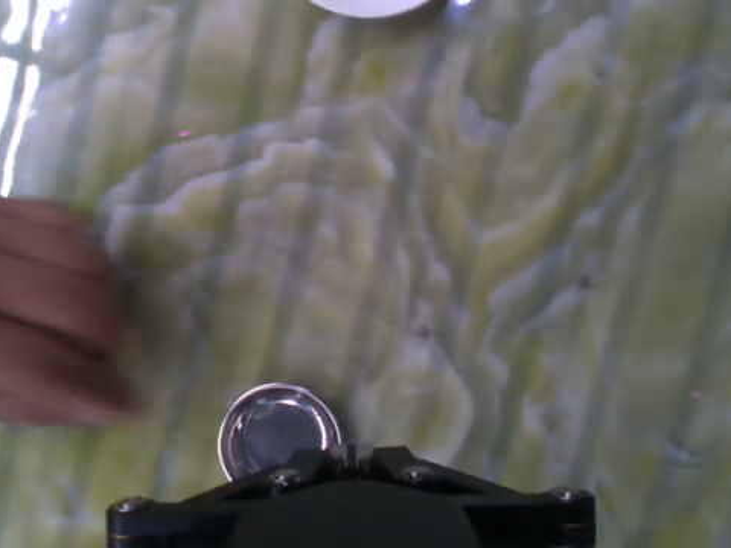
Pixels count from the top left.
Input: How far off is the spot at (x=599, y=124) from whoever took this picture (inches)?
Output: 12.9 in
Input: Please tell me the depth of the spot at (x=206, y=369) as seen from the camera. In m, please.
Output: 0.345 m
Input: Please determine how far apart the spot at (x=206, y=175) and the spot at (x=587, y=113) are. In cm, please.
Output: 18.6 cm
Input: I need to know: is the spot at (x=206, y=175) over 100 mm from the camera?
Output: Yes
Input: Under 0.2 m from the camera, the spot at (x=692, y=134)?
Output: No
